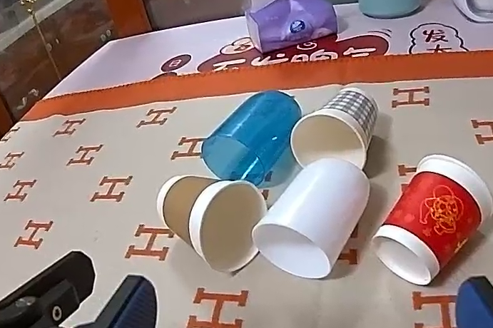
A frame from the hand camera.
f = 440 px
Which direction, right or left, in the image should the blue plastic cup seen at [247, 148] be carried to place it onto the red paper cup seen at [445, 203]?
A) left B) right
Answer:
B
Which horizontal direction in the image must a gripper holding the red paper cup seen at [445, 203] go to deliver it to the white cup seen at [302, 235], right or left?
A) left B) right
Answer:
A
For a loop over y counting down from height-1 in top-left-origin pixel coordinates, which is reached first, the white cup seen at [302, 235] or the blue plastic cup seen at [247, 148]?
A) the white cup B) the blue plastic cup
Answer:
A
